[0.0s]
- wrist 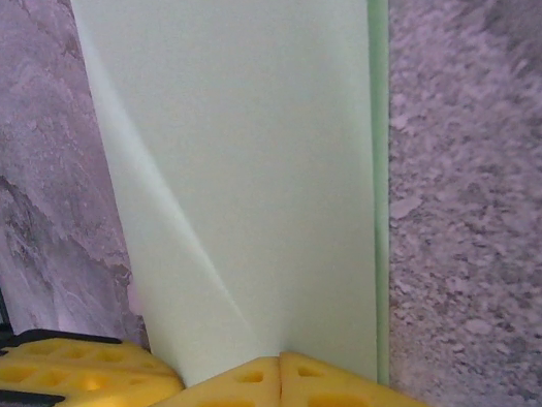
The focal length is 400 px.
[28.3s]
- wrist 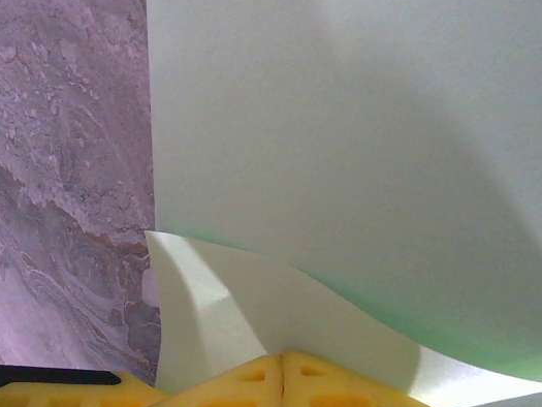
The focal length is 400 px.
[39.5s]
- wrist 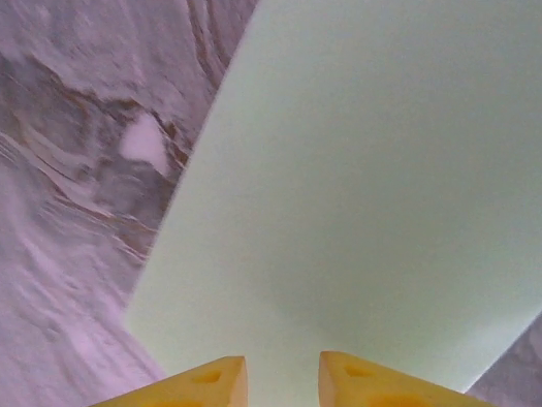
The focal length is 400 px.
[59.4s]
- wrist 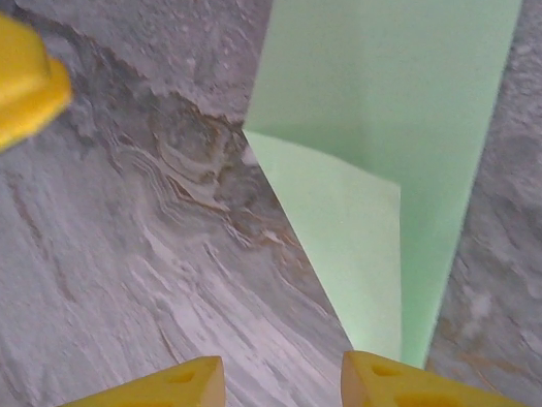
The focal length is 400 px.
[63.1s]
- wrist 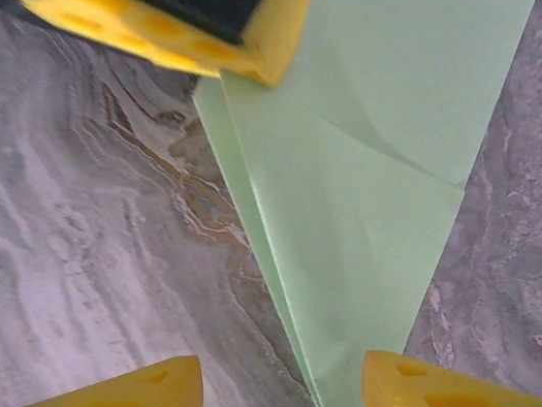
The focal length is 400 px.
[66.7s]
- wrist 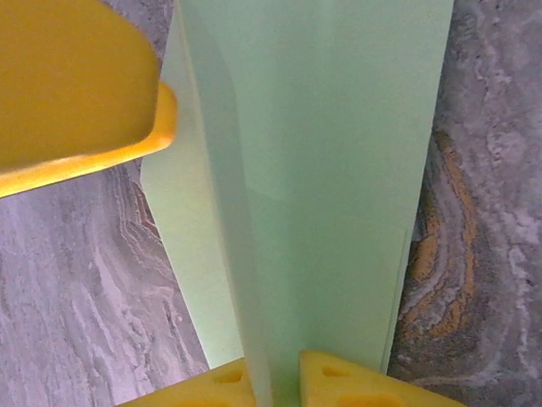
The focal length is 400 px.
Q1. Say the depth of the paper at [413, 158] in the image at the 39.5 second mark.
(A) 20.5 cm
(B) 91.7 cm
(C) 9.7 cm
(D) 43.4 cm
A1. (C)

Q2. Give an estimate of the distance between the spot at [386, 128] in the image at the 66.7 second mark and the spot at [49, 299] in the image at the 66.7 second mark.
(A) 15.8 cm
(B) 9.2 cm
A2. (A)

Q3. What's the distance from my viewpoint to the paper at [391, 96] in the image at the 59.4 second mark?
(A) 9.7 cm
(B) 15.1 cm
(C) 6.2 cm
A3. (B)

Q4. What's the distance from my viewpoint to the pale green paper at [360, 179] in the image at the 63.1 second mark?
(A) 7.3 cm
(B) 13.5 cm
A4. (B)

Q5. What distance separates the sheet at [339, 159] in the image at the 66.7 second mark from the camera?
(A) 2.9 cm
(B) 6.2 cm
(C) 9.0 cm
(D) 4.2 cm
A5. (C)

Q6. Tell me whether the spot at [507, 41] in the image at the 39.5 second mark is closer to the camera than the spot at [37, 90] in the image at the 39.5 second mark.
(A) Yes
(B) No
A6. (A)

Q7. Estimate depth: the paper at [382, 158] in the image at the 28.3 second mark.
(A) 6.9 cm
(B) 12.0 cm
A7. (A)

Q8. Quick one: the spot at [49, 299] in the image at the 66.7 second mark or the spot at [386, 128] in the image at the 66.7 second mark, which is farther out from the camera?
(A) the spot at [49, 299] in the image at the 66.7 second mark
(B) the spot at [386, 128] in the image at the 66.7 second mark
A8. (A)

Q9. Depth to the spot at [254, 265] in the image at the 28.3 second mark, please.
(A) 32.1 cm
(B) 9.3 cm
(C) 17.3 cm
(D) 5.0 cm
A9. (B)

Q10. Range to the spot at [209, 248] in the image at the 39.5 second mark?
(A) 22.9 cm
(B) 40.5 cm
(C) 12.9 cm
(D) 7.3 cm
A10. (C)

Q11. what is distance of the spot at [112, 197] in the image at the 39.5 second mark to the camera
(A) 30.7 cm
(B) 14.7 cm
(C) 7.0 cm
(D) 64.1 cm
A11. (B)

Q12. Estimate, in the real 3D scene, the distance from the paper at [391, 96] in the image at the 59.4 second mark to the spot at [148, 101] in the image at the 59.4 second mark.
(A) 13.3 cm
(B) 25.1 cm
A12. (A)

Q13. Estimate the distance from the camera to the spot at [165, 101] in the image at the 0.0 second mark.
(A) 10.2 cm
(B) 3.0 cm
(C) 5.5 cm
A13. (A)

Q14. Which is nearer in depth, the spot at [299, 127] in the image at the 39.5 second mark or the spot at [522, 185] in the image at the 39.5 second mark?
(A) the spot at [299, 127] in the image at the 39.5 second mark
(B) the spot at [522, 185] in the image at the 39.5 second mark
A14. (B)

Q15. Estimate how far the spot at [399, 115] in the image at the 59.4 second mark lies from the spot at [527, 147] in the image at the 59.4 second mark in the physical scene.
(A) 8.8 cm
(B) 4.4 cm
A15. (B)

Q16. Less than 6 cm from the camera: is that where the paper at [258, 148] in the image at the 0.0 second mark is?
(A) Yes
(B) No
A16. (B)

